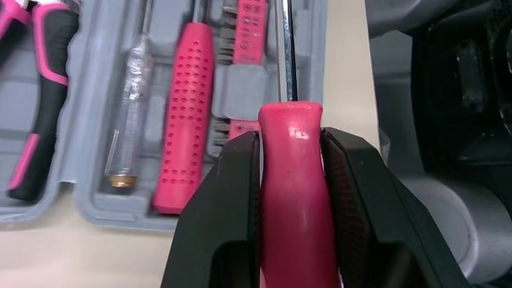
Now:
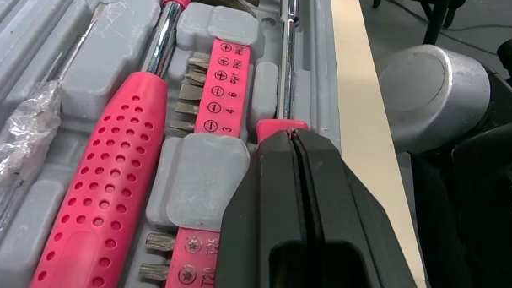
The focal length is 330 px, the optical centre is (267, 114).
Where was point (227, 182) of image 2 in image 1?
[255, 93]
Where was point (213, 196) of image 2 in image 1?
[248, 101]
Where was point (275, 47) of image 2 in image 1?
out of view
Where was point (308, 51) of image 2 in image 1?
out of view
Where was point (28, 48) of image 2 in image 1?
[122, 13]
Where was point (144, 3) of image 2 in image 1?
out of view
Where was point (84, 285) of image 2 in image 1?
[191, 147]
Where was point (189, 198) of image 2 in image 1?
[235, 103]
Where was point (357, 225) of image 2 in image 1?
on the gripper
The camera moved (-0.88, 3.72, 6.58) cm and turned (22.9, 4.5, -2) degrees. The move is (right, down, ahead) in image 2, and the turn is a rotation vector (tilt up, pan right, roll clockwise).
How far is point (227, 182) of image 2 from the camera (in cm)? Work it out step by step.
In image 1: (255, 93)
Lens distortion: small
With the camera's turn undone = (255, 93) rotated by (-22.9, -4.5, 2) degrees = (225, 229)
Parallax in y = 229 - 182 = 47 px
Pixels from centre = 229 - 114 = 115 px
Depth = (focal length · move down - pixels from centre · move ahead) / parallax = (330 · 3.72 - 115 · 6.58) / 47 = (1227.6 - 756.7) / 47 = 470.9 / 47 = 10.0 cm
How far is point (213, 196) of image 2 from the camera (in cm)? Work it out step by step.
In image 1: (248, 101)
Lens distortion: small
With the camera's turn undone = (248, 101) rotated by (-22.9, -4.5, 2) degrees = (217, 238)
Parallax in y = 238 - 196 = 42 px
Pixels from centre = 238 - 114 = 124 px
Depth = (focal length · move down - pixels from centre · move ahead) / parallax = (330 · 3.72 - 124 · 6.58) / 42 = (1227.6 - 815.92) / 42 = 411.68 / 42 = 9.8 cm
